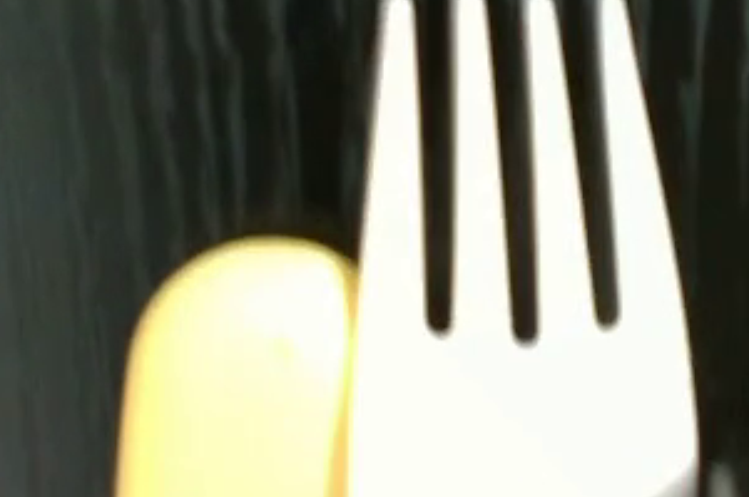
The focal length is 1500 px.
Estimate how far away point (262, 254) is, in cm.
11.2
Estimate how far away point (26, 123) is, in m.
0.116
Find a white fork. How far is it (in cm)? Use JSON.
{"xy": [521, 391], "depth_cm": 11.0}
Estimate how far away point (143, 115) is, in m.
0.116
